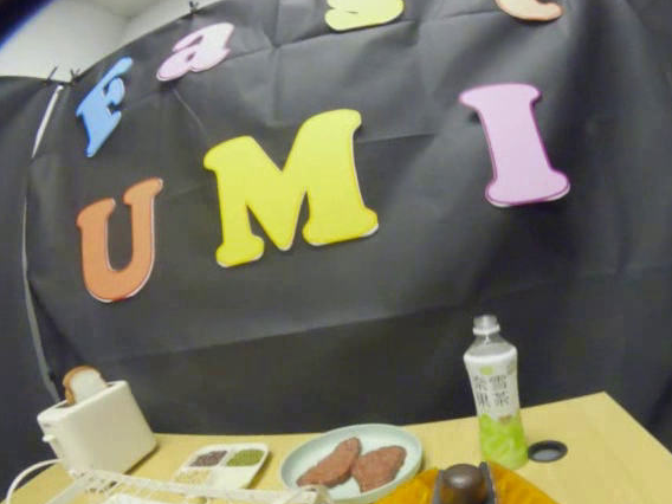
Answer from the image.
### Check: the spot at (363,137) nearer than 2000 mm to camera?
yes

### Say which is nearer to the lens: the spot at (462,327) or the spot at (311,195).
the spot at (462,327)

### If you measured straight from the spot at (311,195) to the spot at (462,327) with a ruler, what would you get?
416 mm

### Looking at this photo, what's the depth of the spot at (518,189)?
654 mm

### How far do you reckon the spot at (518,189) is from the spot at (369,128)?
332 mm

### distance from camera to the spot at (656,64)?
550 mm

